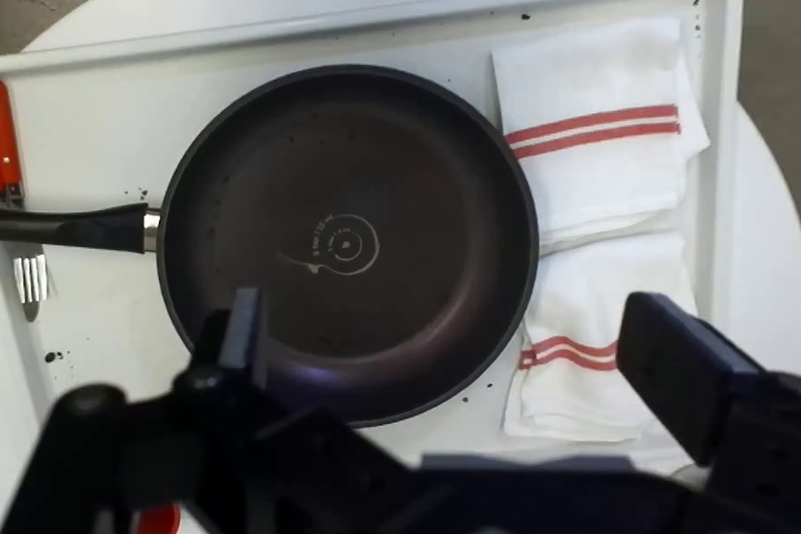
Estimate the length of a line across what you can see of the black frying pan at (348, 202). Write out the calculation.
Physical size ≈ 29.9 cm
Opposite edges: (193, 144), (513, 332)
Size in pixels = √((513 - 193)² + (332 - 144)²) = 371 px
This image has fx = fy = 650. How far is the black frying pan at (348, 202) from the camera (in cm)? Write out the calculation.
Distance = focal length × physical size / size in pixels = 650 × 29.9 / 371 = 52.4 cm
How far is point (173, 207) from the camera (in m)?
0.50
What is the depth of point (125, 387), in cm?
61.7
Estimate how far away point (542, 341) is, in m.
0.58
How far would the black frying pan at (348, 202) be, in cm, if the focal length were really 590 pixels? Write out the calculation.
Distance = focal length × physical size / size in pixels = 590 × 29.9 / 371 = 47.5 cm
